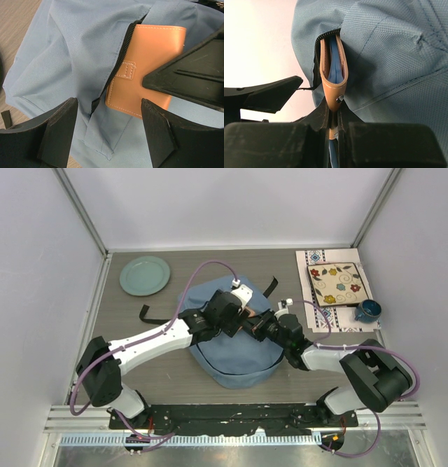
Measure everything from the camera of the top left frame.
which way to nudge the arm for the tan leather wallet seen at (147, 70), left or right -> Right
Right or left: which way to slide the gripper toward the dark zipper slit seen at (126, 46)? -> Right
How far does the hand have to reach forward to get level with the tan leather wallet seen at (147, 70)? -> 26 mm
